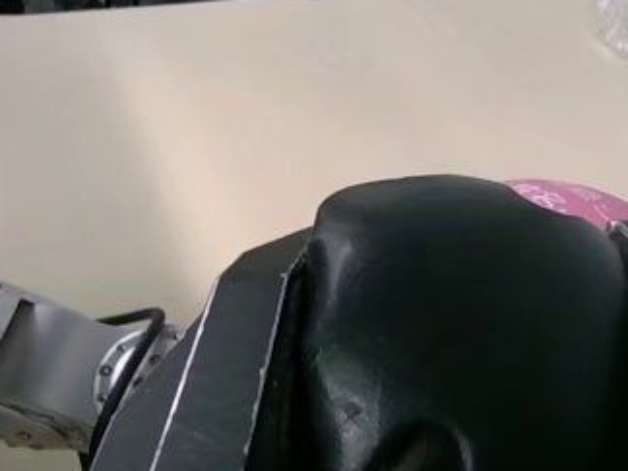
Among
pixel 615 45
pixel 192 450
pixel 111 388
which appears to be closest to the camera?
pixel 192 450

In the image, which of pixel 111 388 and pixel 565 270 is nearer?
pixel 565 270

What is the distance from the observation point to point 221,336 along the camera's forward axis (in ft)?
0.23

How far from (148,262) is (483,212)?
1.540ft

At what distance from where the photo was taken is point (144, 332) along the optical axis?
1.173 ft

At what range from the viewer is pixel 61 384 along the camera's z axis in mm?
347

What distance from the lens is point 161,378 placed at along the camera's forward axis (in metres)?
0.07

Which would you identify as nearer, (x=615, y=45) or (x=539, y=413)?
(x=539, y=413)

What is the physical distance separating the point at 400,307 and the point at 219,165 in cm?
55.5

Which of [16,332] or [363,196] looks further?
[16,332]

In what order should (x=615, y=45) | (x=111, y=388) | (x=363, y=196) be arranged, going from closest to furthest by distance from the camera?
(x=363, y=196), (x=111, y=388), (x=615, y=45)

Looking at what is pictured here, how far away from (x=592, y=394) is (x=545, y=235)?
0.060 feet

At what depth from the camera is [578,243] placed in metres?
0.08

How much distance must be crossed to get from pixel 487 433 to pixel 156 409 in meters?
0.03

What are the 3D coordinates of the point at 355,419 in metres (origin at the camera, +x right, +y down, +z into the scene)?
(0.004, 0.016, 0.067)

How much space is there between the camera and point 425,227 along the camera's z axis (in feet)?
0.26

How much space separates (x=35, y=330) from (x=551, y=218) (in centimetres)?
31.1

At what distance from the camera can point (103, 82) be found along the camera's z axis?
70.5 centimetres

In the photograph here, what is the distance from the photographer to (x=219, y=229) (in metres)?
0.56

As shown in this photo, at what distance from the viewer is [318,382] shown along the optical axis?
0.230 ft

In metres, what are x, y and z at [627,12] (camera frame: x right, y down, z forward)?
(0.343, -0.245, 0.789)

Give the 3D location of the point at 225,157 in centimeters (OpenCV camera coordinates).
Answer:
(-7.0, -6.3, 62.4)
